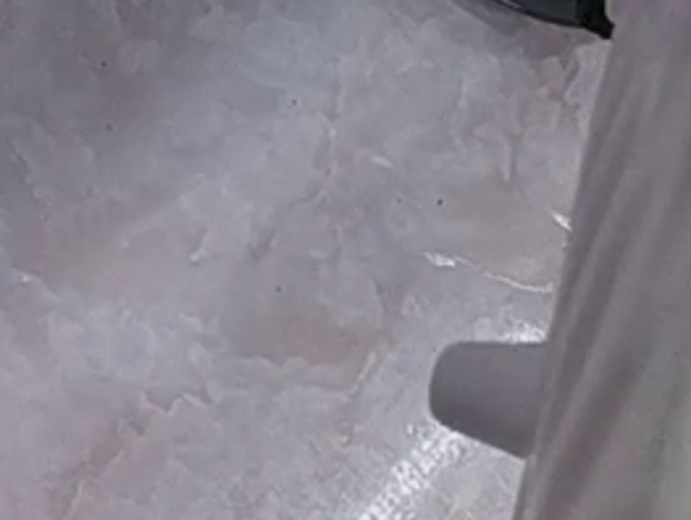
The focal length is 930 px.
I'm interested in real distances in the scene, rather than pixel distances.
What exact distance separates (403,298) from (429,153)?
63 millimetres

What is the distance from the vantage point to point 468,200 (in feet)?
1.284

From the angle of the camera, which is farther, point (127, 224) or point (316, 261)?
point (316, 261)

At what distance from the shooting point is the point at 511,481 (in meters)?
0.381

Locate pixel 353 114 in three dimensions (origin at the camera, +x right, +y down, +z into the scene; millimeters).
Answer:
(3, -59, 374)

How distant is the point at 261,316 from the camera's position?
347 mm

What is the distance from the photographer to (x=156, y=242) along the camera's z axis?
0.333 m

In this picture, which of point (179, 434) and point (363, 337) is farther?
point (363, 337)

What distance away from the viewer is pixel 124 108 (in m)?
0.333

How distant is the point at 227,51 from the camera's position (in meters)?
0.354

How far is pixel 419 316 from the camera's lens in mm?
373

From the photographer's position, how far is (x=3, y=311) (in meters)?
0.307

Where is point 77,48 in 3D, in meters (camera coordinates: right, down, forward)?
(-0.101, -0.075, 0.329)

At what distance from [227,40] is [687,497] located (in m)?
0.317

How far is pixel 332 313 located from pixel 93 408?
9.9 cm

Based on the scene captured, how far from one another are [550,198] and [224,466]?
0.188 metres

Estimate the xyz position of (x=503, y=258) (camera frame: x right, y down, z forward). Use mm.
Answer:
(67, 0, 395)

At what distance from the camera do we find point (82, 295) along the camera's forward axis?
31.9 centimetres

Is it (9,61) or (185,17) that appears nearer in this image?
(9,61)

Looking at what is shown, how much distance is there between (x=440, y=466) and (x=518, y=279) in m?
0.089
